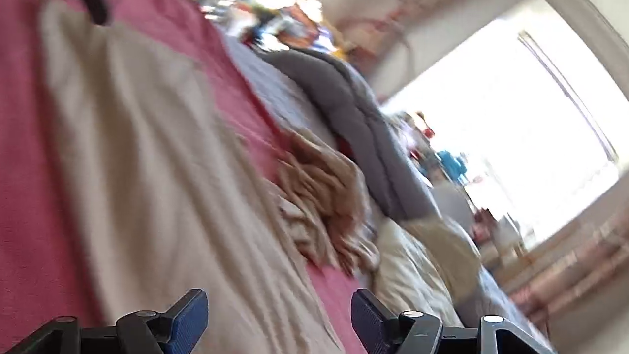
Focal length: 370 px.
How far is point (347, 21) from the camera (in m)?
2.666
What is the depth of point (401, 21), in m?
2.414
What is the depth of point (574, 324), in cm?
179.3
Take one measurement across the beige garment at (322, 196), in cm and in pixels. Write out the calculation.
True size ~ 26.5 cm
Endpoints: (296, 130), (353, 273)
Size in pixels = sqrt((353 - 296)**2 + (273 - 130)**2) = 154 px
